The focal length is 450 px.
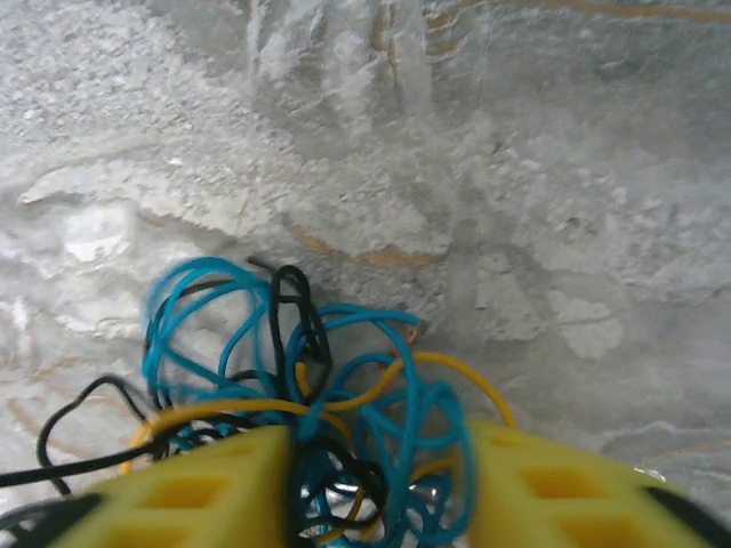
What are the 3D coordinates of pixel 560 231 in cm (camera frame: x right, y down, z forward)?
(4.1, -0.9, 9.3)

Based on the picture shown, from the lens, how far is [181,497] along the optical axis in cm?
7.2

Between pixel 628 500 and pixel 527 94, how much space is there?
76 millimetres

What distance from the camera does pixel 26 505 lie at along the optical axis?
0.438 ft

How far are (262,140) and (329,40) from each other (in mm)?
28

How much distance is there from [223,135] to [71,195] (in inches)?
1.93

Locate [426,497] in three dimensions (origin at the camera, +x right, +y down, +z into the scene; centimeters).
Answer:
(1.4, 5.1, 10.1)

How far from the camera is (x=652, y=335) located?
3.57 inches

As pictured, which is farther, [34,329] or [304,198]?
[34,329]

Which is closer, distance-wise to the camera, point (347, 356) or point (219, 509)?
point (219, 509)

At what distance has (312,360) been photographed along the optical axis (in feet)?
0.347

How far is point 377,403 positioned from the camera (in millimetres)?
104

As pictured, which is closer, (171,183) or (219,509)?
(219,509)

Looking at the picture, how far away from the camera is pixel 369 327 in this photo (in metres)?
0.105

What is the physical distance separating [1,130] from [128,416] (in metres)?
0.088

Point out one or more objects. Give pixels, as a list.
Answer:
- cables [344,389]

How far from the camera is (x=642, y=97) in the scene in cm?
8.8

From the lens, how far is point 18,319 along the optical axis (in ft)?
0.424
